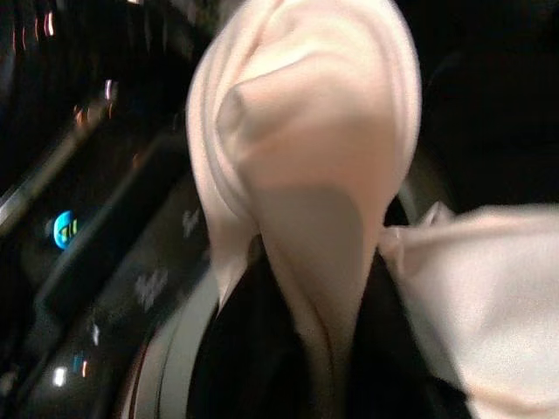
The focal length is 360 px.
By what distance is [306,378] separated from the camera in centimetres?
5.8

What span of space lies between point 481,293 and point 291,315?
4.4cm

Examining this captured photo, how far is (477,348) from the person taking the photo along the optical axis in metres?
0.073

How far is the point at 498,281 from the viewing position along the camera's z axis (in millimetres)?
77

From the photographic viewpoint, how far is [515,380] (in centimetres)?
7.1

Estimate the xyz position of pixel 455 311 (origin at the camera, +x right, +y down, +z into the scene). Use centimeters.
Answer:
(3.6, 2.2, 7.5)

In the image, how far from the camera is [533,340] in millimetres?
73

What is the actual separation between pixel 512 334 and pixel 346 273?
4.1cm

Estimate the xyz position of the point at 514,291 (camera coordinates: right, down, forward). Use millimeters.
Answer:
(50, 18, 76)

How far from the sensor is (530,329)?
7.4cm

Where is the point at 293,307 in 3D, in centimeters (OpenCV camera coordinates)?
(0.2, 1.7, 6.1)

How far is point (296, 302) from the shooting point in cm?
6.1

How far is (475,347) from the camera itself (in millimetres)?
72

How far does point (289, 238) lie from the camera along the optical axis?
2.54 inches

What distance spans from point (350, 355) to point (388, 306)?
0.010 meters
